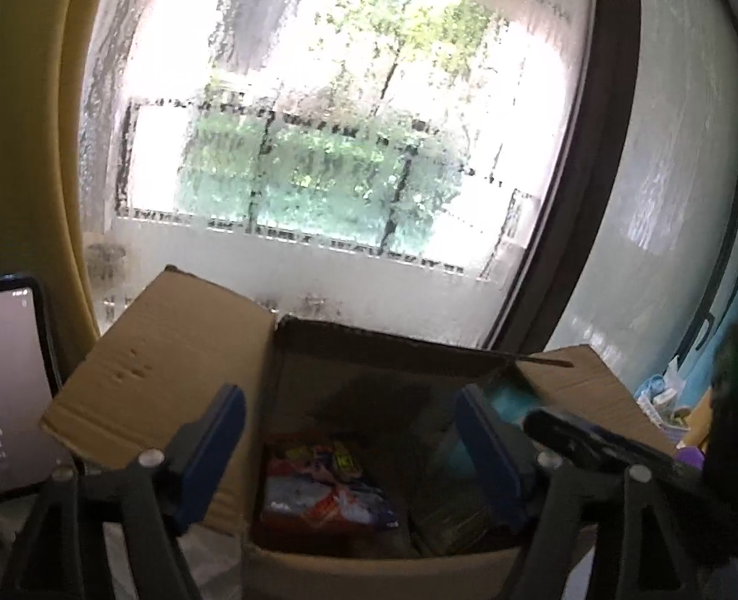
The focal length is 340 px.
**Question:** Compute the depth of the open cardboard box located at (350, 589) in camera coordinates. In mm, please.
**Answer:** Roughly 121 millimeters from the viewpoint.

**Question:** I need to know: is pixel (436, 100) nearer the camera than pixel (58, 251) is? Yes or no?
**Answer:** No

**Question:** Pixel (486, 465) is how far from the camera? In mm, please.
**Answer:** That's 87 millimeters.

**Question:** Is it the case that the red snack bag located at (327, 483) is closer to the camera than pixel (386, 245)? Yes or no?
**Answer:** Yes

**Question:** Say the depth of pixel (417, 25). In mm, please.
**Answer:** The depth is 275 millimeters.

